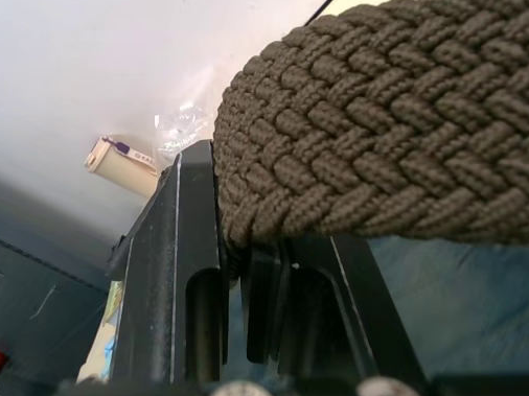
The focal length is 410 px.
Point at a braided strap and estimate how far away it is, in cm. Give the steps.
Pixel: (393, 116)
Endpoints: (379, 6), (383, 234)
Apparent size = √((383 − 379)² + (234 − 6)²) = 228 px
True size ≈ 3.6 cm
Depth = focal length × true size ÷ apparent size = 410 × 3.6 ÷ 228 = 6.5 cm
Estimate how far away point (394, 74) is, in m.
0.061
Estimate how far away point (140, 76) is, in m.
0.836
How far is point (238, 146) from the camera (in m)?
0.070
